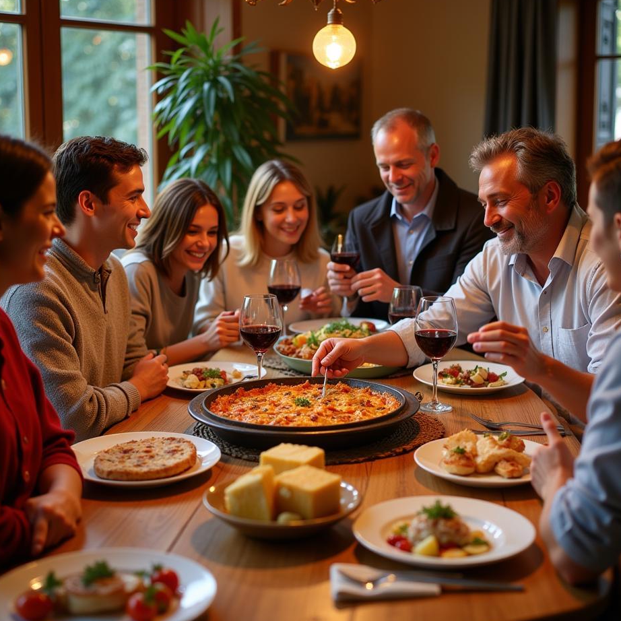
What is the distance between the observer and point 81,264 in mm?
2238

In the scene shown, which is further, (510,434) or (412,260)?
(412,260)

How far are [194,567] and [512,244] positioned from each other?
64.5 inches

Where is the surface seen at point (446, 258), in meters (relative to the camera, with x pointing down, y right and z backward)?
(-0.24, 0.61, -3.65)

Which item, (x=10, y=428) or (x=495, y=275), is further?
(x=495, y=275)

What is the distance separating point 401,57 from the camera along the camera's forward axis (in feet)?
21.0

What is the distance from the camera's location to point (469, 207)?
3723mm

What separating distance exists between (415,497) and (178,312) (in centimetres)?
199

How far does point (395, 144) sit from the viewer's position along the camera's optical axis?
3.69m

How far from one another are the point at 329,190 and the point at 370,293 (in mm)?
3066

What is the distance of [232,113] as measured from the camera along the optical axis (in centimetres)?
453

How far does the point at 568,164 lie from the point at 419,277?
1.27 meters

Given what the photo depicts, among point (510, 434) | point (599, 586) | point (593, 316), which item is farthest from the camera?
point (593, 316)

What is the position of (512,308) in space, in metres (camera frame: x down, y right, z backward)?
(-0.01, 0.68, -2.73)

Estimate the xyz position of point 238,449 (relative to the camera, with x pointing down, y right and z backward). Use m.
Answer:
(0.31, -0.16, -1.81)

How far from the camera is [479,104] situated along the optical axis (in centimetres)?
595

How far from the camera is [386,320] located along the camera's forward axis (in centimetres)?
350

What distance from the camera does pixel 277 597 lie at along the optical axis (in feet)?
3.94

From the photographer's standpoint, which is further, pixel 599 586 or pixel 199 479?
pixel 199 479

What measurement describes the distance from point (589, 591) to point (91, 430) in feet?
4.15

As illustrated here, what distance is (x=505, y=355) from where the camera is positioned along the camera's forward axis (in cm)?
174

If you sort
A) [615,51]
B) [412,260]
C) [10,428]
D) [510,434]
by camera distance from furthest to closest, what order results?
[615,51] > [412,260] > [510,434] > [10,428]

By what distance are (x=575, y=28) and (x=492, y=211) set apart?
3.70 m
